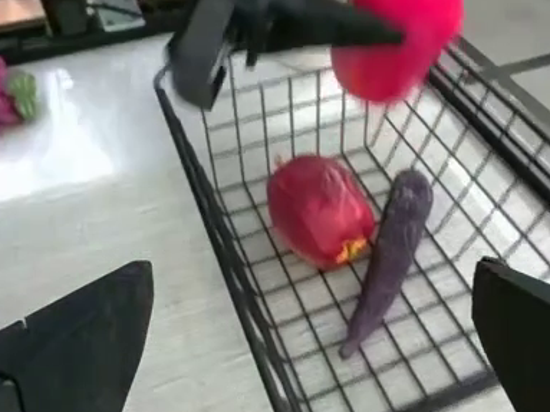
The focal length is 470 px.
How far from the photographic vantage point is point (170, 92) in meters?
0.49

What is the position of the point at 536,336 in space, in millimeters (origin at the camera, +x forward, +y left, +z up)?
(84, -47, -24)

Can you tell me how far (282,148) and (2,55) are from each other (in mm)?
353

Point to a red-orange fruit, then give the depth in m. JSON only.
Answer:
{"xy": [315, 210], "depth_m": 0.336}

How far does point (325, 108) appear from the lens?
0.50 meters

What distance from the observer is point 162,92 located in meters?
0.33

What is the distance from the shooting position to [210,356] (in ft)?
1.07

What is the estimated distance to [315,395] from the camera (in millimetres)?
307

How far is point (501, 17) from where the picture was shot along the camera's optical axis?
2.20m

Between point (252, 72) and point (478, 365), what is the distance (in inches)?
15.01

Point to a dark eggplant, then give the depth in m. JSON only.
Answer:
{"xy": [389, 250], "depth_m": 0.349}

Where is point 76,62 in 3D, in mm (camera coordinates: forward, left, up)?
(560, 236, 171)

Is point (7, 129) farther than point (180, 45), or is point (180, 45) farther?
point (7, 129)

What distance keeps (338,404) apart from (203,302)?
121 millimetres

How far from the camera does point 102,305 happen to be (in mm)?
82

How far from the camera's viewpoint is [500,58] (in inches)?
78.21

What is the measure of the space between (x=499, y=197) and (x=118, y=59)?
0.45m

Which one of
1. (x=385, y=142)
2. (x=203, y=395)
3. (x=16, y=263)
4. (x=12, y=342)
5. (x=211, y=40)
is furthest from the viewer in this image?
(x=385, y=142)

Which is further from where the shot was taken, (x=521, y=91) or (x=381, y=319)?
(x=521, y=91)
